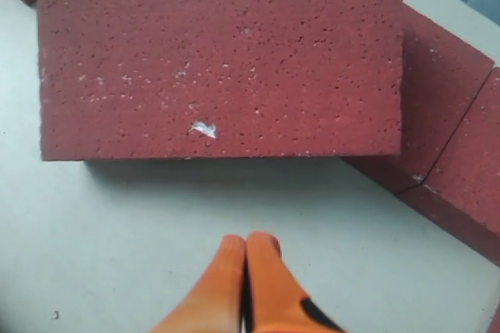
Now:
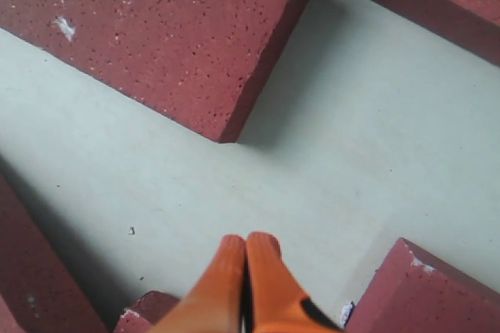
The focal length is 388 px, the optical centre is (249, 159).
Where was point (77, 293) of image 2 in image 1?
out of view
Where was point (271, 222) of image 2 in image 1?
hidden
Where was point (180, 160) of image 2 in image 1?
[123, 240]
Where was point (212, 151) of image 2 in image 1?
[157, 233]
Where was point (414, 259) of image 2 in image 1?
out of view
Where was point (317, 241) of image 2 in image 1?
hidden
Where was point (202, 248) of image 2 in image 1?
[132, 331]
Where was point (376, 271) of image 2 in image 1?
out of view
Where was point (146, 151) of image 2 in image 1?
[90, 229]
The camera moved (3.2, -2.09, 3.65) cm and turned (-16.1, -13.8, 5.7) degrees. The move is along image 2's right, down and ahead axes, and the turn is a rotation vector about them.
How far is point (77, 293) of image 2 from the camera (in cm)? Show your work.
Same point in image 1: out of view, so can't triangulate
Estimated depth ≈ 25.6 cm
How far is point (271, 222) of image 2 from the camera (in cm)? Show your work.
Same point in image 1: hidden, so can't triangulate
Estimated depth ≈ 27.3 cm
